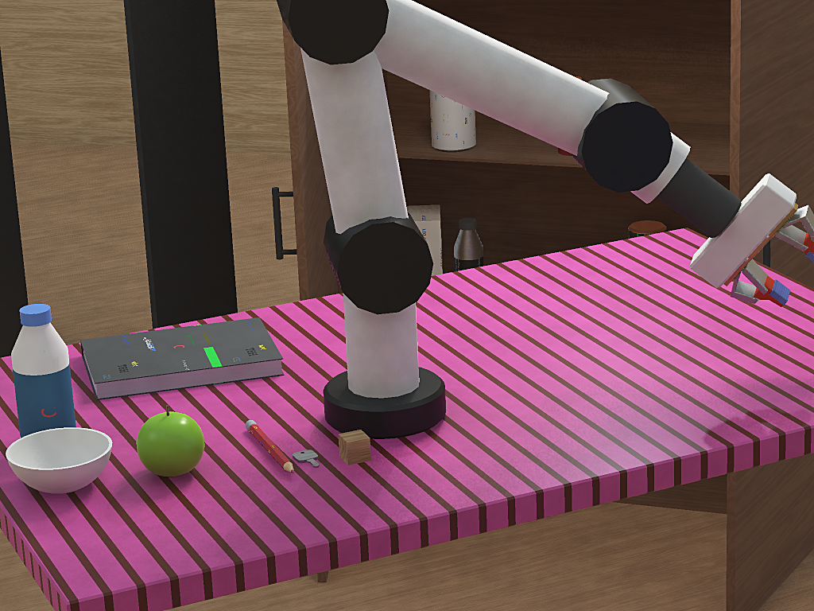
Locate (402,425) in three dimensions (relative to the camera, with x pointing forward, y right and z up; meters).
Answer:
(2.103, -0.004, -0.119)

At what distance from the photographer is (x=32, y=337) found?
6.798 feet

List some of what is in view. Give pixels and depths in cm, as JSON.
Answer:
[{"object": "book", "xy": [180, 358], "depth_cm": 229.1}, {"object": "pencil", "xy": [269, 445], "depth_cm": 208.0}]

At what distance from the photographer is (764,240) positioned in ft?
7.146

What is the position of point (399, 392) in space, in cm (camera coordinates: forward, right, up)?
(212.0, -0.8, -8.7)

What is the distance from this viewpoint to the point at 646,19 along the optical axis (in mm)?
3588

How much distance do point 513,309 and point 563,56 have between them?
1.291 meters

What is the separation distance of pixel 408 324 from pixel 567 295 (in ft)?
1.395

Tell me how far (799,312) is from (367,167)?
2.033 feet

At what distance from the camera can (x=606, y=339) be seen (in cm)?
234.6

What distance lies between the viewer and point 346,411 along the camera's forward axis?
2109 mm

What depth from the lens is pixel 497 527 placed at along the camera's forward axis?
196.9 cm

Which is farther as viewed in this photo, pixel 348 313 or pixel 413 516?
pixel 348 313

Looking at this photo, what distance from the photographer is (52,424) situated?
2093mm

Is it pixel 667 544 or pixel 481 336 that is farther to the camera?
pixel 667 544

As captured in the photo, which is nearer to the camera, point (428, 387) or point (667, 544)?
point (428, 387)

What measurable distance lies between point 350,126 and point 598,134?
0.264m

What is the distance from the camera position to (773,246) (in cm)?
304.8
